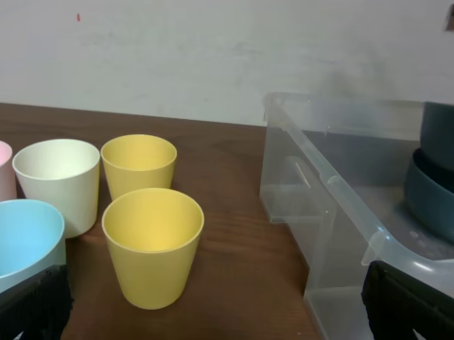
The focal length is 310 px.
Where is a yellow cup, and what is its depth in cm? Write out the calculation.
Position in the image: (153, 218)
Endpoints: (143, 189), (175, 299)
Apparent span = sqrt((175 - 143)**2 + (299 - 189)**2) = 115 px
Real span ~ 9.8 cm
Distance from the camera = focal length * real span / apparent span = 310 * 9.8 / 115 = 26.4 cm
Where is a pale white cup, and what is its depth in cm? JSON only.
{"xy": [56, 163], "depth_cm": 32.5}
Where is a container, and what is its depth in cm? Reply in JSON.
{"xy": [342, 141], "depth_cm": 40.8}
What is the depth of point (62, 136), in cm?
49.8
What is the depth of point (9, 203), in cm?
23.3
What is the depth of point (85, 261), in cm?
29.7
